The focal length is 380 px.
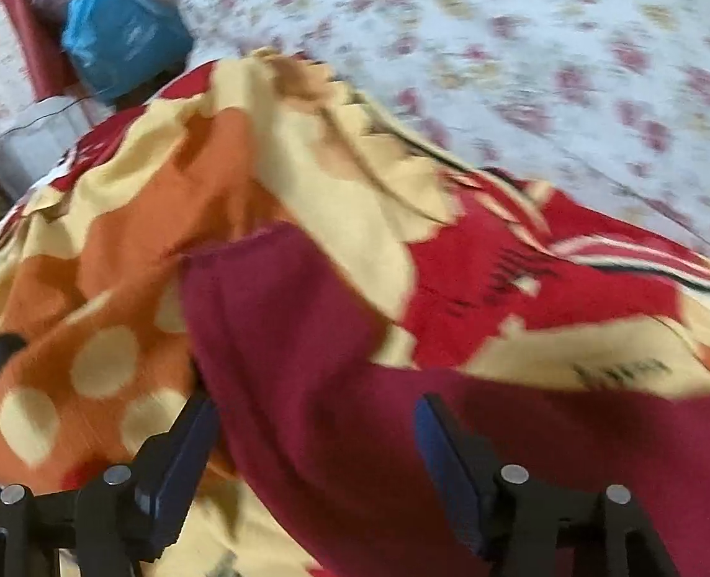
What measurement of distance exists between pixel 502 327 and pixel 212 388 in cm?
16.1

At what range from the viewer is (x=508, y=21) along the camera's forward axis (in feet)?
0.71

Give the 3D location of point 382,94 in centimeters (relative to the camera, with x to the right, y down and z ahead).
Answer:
(2.6, -16.3, 29.1)

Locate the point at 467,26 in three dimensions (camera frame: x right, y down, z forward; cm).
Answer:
(9.2, -20.0, 23.4)

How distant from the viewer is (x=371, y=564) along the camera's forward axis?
12.3 cm

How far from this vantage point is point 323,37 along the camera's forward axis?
11.92 inches

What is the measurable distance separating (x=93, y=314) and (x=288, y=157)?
6.32 inches

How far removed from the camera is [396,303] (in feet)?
0.75

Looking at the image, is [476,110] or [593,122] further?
[476,110]

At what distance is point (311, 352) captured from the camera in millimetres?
186

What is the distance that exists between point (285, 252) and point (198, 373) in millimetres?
78

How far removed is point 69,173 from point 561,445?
0.38 metres

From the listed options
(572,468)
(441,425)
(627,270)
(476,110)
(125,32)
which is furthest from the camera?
(125,32)

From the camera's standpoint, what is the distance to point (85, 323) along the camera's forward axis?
0.13 m

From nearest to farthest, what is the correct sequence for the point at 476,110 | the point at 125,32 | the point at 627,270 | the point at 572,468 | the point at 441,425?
the point at 441,425 < the point at 572,468 < the point at 627,270 < the point at 476,110 < the point at 125,32

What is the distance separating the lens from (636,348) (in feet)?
0.54

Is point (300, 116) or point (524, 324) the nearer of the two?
point (524, 324)

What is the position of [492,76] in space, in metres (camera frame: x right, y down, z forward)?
(0.105, -0.156, 0.238)

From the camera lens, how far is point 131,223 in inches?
7.60

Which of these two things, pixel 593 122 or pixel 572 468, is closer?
pixel 572 468

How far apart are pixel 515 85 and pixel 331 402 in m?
0.25

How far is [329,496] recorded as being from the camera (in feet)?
0.50

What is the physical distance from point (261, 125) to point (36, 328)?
189 millimetres
